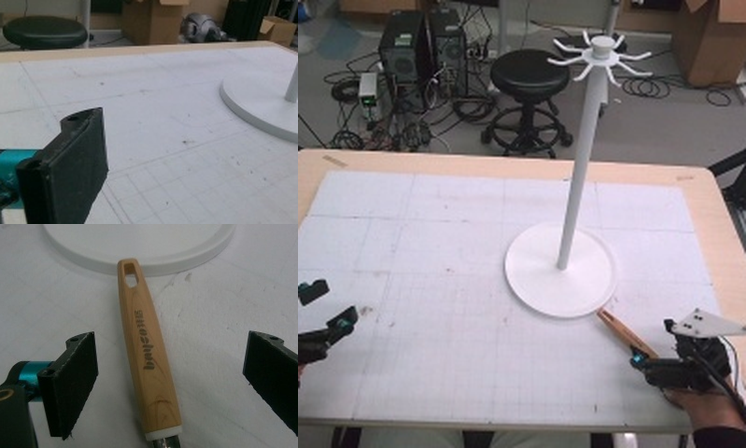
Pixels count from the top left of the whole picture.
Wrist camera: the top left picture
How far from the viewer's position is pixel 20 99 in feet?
1.155

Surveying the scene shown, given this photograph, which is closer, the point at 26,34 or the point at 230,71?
the point at 230,71

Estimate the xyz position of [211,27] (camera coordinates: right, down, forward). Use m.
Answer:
(0.571, -0.757, 2.596)

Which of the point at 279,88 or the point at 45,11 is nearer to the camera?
the point at 279,88

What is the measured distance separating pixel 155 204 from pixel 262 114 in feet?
0.659

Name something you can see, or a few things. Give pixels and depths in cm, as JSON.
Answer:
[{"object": "stand", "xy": [279, 108], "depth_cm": 38.9}]

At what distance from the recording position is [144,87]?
415mm

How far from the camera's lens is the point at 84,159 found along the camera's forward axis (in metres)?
0.087

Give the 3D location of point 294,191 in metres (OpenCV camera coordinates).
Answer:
(0.138, 0.076, 0.263)

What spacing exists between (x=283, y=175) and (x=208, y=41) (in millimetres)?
2467

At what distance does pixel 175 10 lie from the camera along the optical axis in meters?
2.314

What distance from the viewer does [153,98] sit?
1.285ft

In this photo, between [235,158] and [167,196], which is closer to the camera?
[167,196]

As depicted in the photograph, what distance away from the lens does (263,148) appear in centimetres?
31.9

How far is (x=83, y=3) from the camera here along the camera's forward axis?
1974 mm

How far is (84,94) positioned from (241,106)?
0.201m

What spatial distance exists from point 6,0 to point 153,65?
162.5 cm

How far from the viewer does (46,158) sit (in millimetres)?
72
